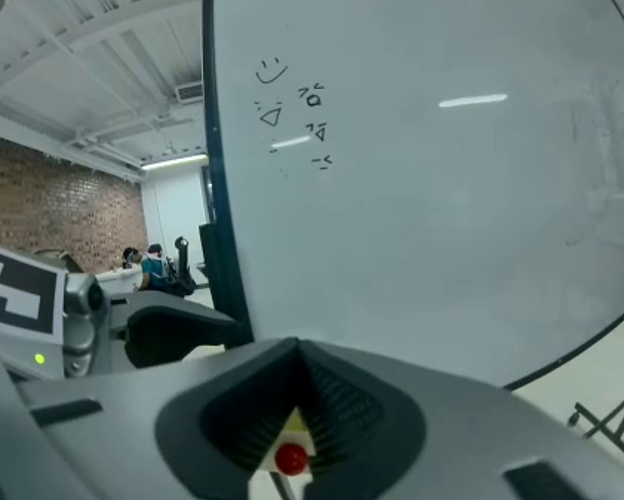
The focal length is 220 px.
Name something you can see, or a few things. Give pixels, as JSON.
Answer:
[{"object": "small red ball", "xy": [294, 459]}]

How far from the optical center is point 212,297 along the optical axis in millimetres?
259

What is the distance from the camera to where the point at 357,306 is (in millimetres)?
256

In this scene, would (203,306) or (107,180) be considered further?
(107,180)

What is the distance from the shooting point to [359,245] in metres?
0.245

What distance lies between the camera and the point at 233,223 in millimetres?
252

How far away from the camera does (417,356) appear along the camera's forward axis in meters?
0.261

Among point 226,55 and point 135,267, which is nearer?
point 226,55

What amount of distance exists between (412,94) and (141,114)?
9.920 feet

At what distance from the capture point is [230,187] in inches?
9.67

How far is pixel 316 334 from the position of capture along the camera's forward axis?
26.5 centimetres

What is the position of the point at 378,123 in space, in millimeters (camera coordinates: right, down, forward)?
(77, -139, 222)

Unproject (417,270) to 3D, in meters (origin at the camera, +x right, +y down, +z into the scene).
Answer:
(0.120, 0.025, 0.245)

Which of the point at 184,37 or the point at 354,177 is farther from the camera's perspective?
the point at 184,37

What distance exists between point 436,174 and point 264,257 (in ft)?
0.717

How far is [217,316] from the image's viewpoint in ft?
0.620

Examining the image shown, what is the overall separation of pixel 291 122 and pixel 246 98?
0.219 ft

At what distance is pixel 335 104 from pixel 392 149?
0.082m
